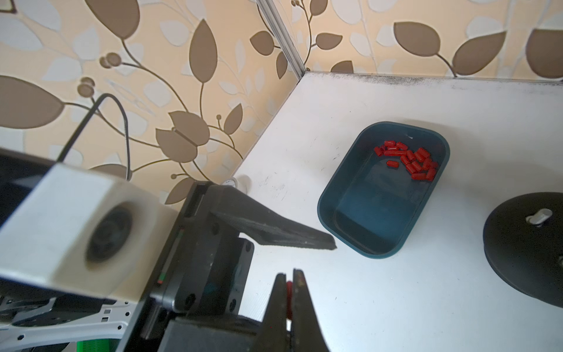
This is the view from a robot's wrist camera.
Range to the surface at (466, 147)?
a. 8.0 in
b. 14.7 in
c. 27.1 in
b. 14.7 in

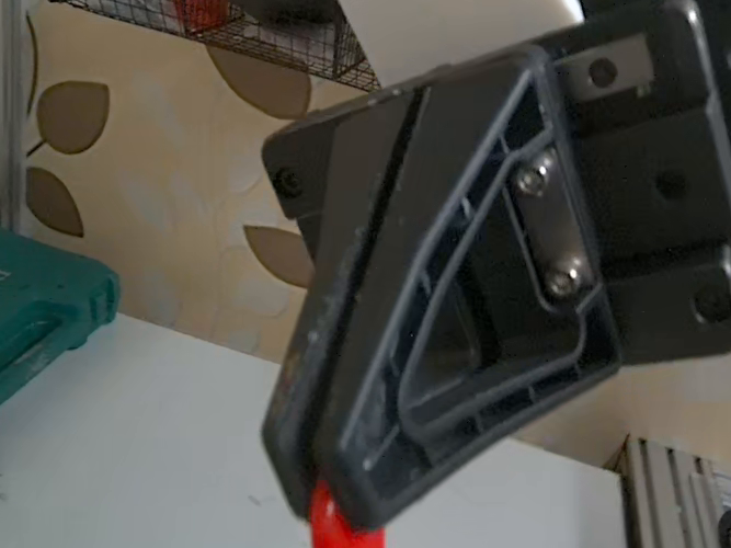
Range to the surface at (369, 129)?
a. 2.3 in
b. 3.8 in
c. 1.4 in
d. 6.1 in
d. 6.1 in

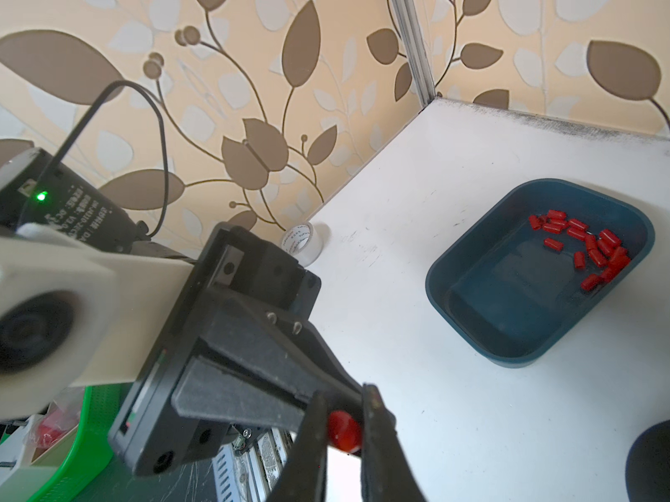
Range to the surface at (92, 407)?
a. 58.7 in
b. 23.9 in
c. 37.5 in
b. 23.9 in

